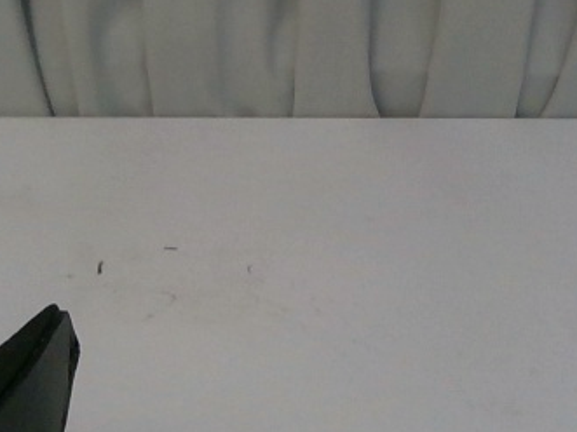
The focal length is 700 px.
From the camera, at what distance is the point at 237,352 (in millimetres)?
442

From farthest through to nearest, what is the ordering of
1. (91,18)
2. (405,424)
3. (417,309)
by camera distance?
1. (91,18)
2. (417,309)
3. (405,424)

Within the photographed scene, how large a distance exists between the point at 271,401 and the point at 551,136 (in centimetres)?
38.1

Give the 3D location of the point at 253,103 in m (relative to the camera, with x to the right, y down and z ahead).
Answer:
(-0.032, -0.104, 0.636)

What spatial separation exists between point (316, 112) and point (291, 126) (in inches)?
1.02

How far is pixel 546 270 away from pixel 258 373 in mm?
227

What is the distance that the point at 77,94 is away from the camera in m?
0.625

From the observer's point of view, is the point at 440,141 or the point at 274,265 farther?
the point at 440,141

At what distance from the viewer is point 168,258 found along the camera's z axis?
51.3cm

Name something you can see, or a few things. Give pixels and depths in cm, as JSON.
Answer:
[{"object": "matte white tabletop", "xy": [408, 234], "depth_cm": 53.8}]

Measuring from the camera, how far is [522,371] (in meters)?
0.431

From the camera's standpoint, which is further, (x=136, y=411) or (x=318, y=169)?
(x=318, y=169)

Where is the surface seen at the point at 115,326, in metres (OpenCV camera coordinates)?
(-0.113, 0.072, 0.458)

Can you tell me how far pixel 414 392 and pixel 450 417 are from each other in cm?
2.5

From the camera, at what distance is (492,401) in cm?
41.2

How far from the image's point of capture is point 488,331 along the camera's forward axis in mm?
459

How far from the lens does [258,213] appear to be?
552mm

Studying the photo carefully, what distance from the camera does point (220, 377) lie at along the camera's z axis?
16.78 inches
